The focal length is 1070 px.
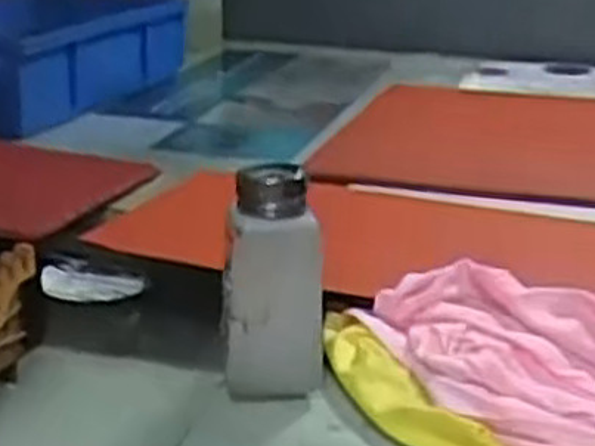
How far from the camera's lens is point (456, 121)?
48.23 inches

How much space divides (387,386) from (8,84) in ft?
2.00

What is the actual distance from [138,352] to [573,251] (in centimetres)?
36.6

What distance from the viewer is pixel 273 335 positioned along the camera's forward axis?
59.2 cm

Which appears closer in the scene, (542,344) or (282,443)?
(282,443)

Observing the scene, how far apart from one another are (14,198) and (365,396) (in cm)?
52.0

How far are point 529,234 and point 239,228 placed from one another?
35.0 cm

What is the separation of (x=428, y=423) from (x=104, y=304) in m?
0.28

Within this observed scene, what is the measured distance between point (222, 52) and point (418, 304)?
1000mm

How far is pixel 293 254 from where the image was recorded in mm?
584

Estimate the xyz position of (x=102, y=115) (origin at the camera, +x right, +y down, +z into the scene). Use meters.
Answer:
(-0.209, -0.115, 1.132)

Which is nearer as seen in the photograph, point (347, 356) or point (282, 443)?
point (282, 443)

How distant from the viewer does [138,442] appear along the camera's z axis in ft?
1.84

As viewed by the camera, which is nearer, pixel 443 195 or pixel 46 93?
pixel 443 195

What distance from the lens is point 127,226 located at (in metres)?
0.87

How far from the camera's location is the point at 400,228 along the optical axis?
927 millimetres

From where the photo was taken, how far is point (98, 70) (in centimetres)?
116.1

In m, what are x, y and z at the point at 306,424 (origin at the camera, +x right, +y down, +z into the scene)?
(0.005, 0.109, 0.583)

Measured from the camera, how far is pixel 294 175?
0.60 metres

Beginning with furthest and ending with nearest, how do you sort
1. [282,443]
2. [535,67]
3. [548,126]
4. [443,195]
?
[535,67] → [548,126] → [443,195] → [282,443]

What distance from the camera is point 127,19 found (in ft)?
4.05

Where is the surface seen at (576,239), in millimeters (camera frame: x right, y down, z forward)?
(216, 13, 844)

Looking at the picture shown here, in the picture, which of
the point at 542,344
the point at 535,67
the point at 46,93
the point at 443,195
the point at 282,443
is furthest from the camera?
the point at 535,67
